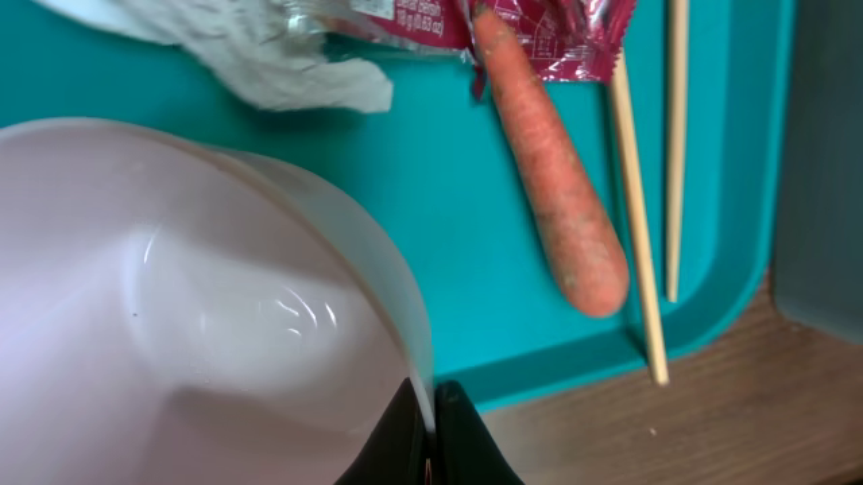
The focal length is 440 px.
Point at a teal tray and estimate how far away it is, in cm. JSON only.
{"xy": [426, 170], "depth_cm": 16.9}
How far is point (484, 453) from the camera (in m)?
0.062
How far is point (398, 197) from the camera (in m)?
0.170
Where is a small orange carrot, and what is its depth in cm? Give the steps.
Pixel: (585, 256)
Endpoints: (519, 170), (573, 147)
Apparent size = sqrt((573 - 519)^2 + (170 - 147)^2) = 59 px
Physical size ≈ 2.1 cm
Depth = focal length * physical size / apparent size = 440 * 2.1 / 59 = 15.7 cm
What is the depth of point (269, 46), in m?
0.113
